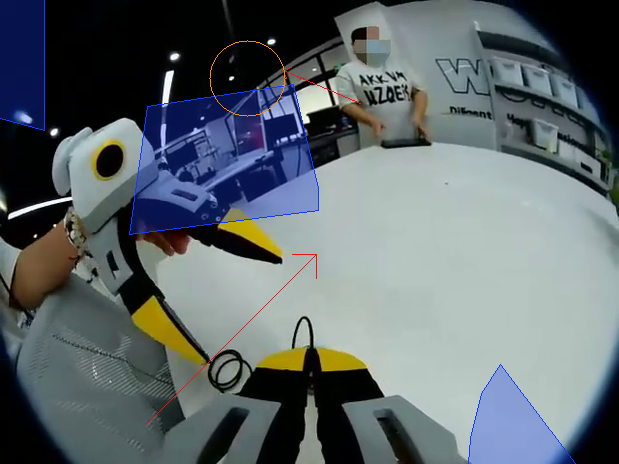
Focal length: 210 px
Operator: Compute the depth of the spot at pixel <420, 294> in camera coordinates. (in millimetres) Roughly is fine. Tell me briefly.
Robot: That's 186 mm.
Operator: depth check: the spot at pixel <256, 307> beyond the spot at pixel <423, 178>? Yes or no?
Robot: no
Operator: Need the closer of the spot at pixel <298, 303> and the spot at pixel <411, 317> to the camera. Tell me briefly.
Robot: The spot at pixel <411, 317>, it seems.
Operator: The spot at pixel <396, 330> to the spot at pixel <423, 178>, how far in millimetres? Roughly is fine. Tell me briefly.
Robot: That's roughly 394 mm.
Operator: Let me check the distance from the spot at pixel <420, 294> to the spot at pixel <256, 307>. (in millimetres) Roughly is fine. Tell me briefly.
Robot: The distance is about 186 mm.
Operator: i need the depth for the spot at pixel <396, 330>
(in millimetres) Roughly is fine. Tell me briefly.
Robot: The camera is 164 mm from the spot at pixel <396, 330>.
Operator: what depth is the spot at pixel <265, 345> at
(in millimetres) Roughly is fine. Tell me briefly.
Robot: The depth is 187 mm.
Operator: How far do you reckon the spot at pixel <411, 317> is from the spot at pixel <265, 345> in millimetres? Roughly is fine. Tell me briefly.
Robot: That's roughly 146 mm.
